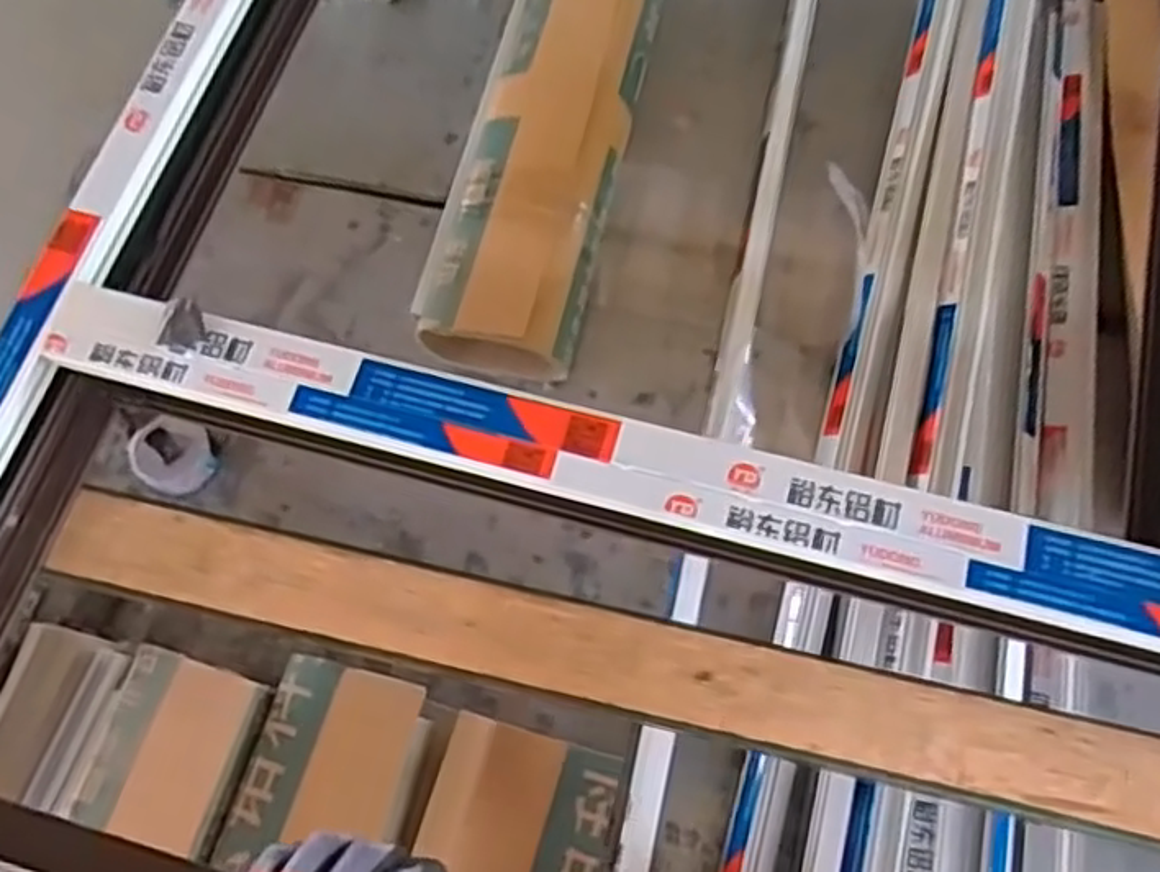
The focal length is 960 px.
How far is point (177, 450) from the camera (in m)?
0.783
